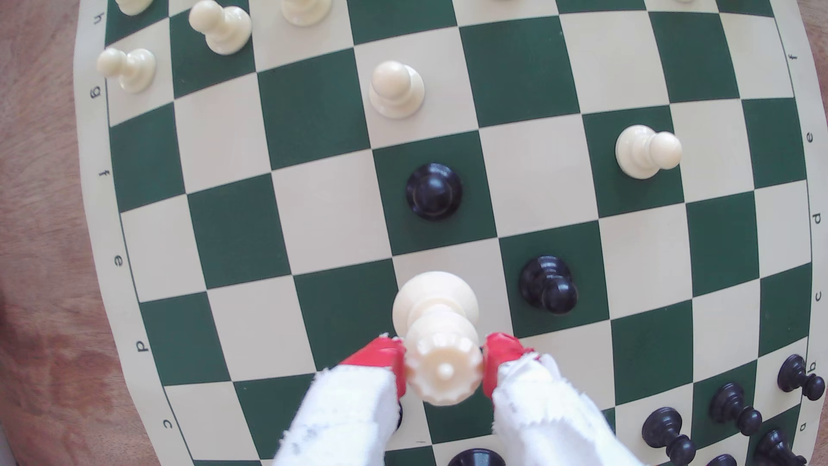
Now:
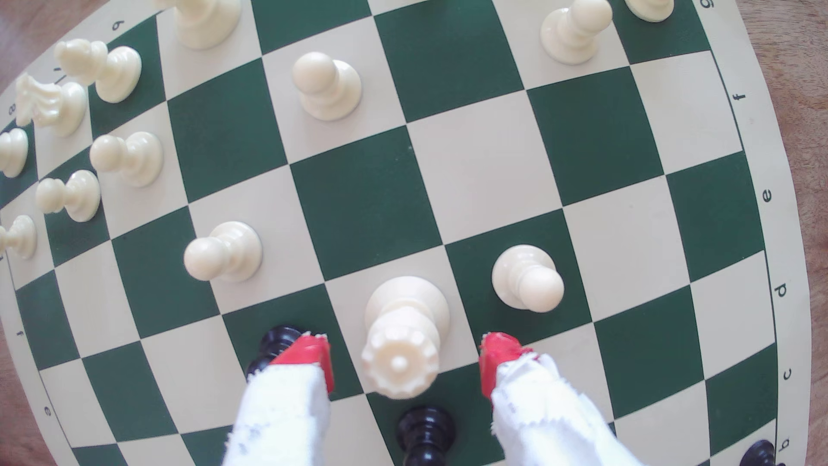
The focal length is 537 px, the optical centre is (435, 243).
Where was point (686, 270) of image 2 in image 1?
[752, 175]
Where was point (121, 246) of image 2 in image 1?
[268, 79]
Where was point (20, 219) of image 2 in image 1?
[139, 51]
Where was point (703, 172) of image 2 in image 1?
[765, 103]
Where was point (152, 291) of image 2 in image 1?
[296, 122]
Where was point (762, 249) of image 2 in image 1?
[805, 175]
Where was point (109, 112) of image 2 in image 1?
out of view
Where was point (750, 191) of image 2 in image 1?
[797, 128]
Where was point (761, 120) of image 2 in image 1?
[807, 78]
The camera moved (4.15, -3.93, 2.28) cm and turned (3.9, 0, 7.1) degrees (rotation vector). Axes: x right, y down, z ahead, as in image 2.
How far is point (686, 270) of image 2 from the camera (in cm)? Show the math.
Match in image 1: (752, 175)
Lens distortion: too large to triangulate
Depth by eye ≈ 15.3 cm
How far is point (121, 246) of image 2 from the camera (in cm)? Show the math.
Match in image 1: (268, 79)
Lens distortion: too large to triangulate
Depth by eye ≈ 15.1 cm
